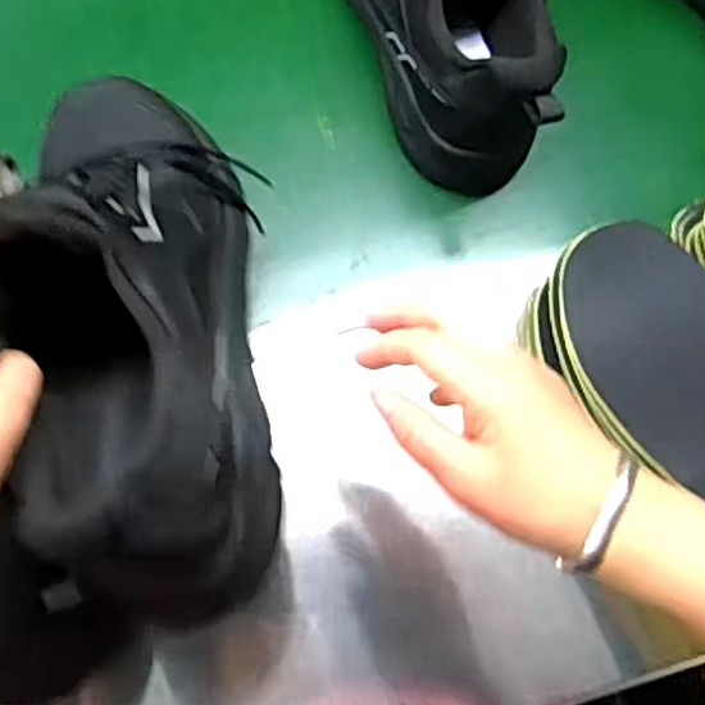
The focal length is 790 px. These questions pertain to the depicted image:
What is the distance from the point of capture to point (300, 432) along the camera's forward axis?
0.69 meters

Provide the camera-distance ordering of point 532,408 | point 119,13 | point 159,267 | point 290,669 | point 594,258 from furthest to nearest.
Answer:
point 290,669
point 119,13
point 594,258
point 159,267
point 532,408

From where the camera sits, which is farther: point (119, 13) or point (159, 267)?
point (119, 13)

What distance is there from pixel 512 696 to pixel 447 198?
390 millimetres

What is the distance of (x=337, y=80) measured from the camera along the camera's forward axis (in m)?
0.61

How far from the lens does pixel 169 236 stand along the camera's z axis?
0.39 meters

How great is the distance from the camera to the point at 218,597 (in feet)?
1.23

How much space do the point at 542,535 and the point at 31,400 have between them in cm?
22.0

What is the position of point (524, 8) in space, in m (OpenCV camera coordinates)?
(0.120, -0.242, 0.541)

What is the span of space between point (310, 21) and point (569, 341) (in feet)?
1.09

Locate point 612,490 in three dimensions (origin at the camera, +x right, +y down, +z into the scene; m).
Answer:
(0.092, 0.046, 0.320)

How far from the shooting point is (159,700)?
0.67 metres

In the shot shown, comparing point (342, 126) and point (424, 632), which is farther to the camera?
point (424, 632)

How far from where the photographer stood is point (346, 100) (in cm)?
61.5

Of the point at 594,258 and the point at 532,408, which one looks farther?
the point at 594,258

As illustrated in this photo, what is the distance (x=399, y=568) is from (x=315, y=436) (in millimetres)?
125

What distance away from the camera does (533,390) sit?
1.079ft

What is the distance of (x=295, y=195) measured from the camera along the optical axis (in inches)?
23.38

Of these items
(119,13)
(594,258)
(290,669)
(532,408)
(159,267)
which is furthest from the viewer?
(290,669)

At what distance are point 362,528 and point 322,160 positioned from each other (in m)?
0.31

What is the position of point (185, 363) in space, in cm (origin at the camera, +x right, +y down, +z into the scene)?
(-7.8, 0.4, 36.4)

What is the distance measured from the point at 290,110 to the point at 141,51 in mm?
131

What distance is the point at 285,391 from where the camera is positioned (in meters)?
0.68
